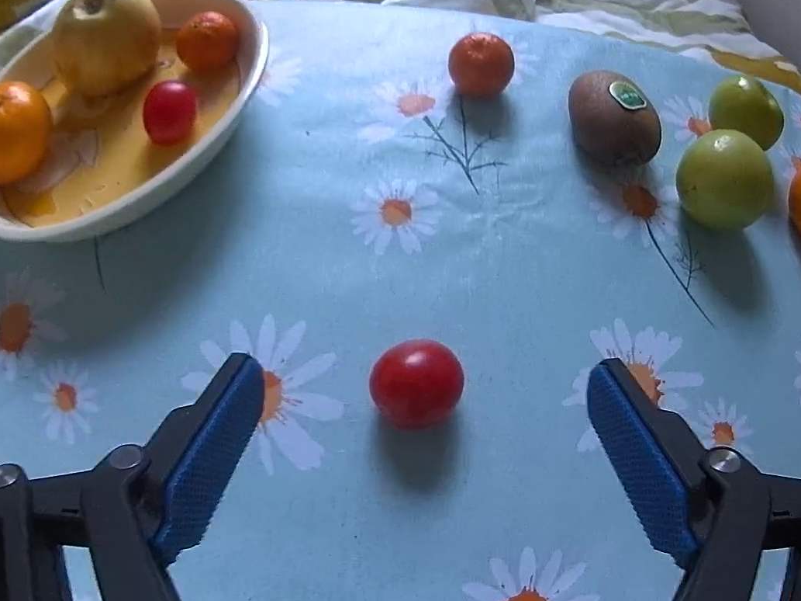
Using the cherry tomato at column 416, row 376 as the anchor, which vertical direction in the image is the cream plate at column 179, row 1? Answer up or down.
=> Up.
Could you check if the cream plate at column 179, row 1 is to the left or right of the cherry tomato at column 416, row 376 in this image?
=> Left.
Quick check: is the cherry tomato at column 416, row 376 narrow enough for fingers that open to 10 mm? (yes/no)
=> No.
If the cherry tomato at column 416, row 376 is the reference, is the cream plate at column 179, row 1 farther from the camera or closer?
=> Farther.
